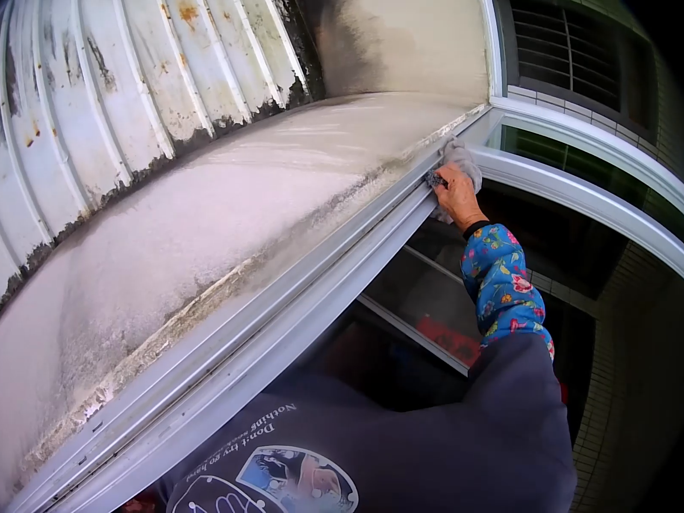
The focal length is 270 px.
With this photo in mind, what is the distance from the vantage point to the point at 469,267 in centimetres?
37.6

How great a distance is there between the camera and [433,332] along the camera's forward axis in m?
1.93

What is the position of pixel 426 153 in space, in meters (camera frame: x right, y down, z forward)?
(0.175, -0.208, 0.488)

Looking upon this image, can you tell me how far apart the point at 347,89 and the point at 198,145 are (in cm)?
87.3

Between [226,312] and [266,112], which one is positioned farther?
[266,112]

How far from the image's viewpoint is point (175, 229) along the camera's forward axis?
0.35 meters

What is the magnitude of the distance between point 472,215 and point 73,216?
137.7 cm

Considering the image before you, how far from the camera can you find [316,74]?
133.2 cm

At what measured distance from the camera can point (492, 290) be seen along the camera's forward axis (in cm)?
33.1

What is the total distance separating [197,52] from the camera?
0.84 metres

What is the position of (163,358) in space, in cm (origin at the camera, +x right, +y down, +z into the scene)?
(-17.0, 9.9, 19.7)

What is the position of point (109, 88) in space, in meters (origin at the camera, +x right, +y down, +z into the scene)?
(-0.943, -0.732, 0.604)

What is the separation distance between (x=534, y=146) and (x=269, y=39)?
172.4 centimetres

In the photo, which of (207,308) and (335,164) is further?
(335,164)

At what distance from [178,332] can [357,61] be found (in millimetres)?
1469

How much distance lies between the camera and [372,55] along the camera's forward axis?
104.9 cm

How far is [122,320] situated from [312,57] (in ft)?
5.48

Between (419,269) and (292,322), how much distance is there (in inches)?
71.44

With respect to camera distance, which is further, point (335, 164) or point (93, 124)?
point (93, 124)

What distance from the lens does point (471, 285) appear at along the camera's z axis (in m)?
0.37

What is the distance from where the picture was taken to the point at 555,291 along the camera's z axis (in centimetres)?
146.7

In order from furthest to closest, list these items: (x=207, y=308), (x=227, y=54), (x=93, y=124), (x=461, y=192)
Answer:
(x=227, y=54), (x=93, y=124), (x=461, y=192), (x=207, y=308)

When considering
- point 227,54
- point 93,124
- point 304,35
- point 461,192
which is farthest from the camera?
point 304,35
